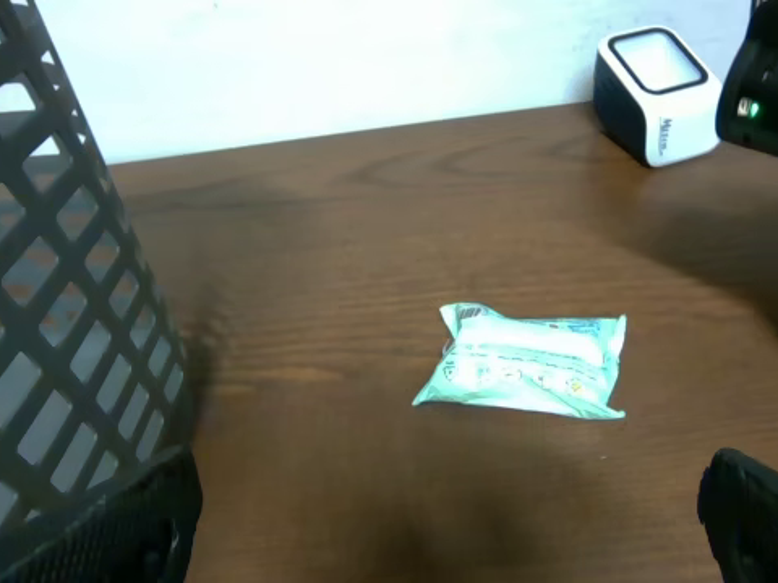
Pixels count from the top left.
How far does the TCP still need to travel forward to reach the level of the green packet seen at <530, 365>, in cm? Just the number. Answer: 19.6
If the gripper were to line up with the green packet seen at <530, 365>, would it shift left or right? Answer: right
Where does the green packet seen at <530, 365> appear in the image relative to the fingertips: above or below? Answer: above
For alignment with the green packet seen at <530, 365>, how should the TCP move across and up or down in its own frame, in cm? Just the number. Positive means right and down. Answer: 5.0, 10.8
